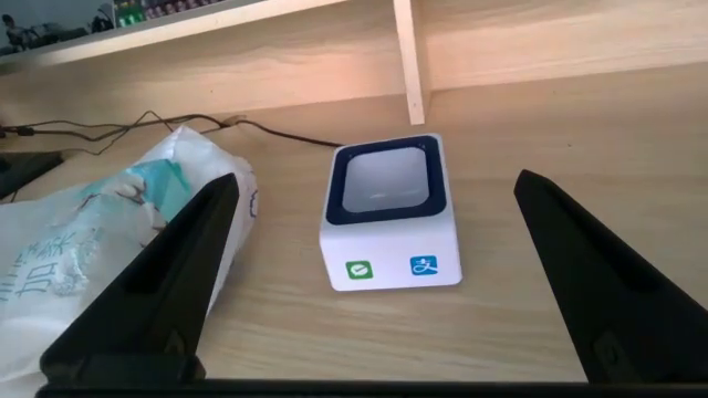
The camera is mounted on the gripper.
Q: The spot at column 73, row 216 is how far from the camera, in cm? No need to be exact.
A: About 33 cm
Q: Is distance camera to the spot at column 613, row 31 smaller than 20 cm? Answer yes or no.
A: No
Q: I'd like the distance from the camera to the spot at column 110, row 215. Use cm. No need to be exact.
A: About 33 cm
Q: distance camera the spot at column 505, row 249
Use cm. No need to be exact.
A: About 28 cm
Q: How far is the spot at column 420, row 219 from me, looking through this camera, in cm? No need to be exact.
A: About 24 cm
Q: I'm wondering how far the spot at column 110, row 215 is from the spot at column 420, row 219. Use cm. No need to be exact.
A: About 28 cm
